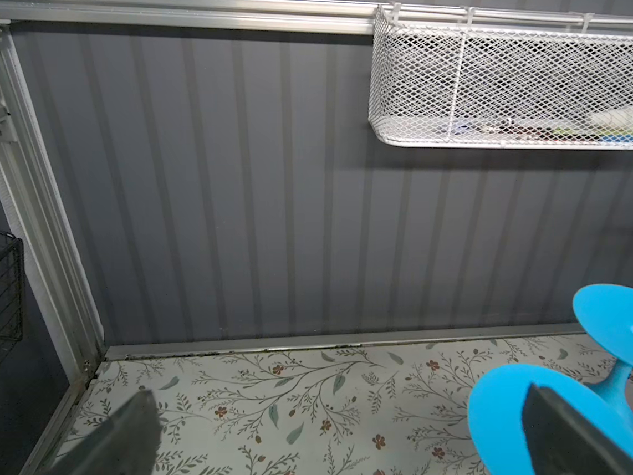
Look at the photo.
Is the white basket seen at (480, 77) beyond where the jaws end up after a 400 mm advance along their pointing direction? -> No.
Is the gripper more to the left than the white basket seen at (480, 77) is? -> Yes.
